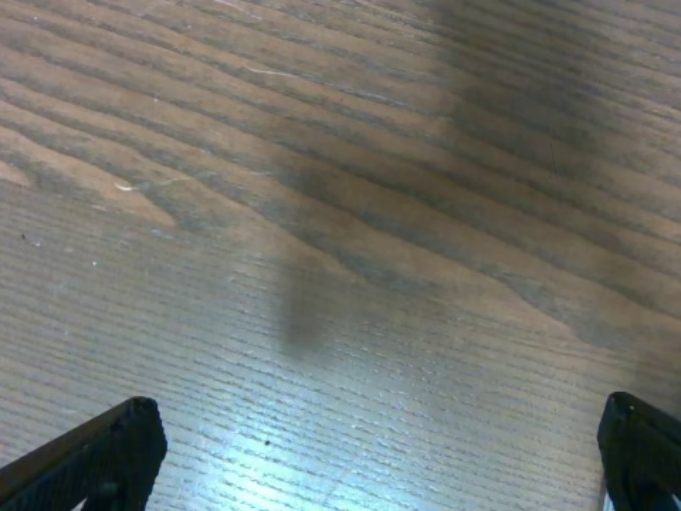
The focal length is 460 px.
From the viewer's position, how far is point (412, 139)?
18.2 centimetres

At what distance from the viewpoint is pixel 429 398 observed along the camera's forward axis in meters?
0.177

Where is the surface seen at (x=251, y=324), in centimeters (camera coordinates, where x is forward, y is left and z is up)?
(18.3, 3.4, -2.7)

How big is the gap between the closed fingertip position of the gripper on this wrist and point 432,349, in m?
0.088

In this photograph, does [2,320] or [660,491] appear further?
[2,320]

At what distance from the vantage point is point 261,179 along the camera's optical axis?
18.5cm

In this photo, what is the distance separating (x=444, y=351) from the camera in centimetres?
17.7

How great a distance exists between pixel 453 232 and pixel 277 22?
0.111 metres

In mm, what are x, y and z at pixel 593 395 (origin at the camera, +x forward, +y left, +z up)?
(172, -99, -54)

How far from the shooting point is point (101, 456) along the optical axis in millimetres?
78

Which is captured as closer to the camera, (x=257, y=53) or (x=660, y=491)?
(x=660, y=491)

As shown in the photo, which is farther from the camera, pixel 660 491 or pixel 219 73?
pixel 219 73

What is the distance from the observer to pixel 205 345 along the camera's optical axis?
18.4cm

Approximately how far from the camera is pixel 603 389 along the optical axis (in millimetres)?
172

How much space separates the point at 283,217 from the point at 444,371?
87mm

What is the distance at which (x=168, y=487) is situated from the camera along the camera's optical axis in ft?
0.596

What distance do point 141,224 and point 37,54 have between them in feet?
0.272

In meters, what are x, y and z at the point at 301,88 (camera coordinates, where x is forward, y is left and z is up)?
(0.186, 0.015, 0.067)

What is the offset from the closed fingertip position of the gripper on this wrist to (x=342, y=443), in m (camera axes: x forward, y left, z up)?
(0.083, 0.004, -0.039)

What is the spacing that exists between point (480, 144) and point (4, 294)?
198 millimetres

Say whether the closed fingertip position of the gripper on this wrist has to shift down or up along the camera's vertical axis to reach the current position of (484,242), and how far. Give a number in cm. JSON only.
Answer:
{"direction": "up", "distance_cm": 3.9}

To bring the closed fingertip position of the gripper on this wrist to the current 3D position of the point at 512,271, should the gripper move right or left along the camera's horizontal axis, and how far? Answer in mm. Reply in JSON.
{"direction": "right", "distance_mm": 62}

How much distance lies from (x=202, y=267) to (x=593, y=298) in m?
0.154

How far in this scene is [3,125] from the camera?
194 millimetres
